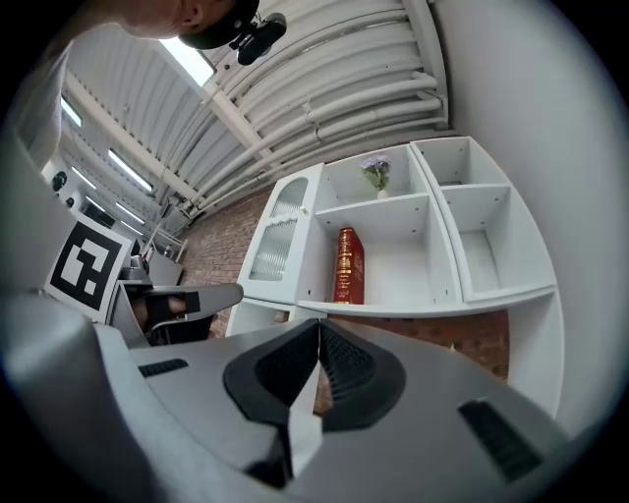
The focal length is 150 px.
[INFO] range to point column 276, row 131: 109 cm
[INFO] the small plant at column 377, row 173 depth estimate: 54 cm
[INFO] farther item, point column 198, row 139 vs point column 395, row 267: Point column 198, row 139
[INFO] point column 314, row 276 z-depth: 50 cm
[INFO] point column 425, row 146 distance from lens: 46 cm
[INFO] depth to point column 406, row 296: 47 cm
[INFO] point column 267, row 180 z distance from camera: 165 cm
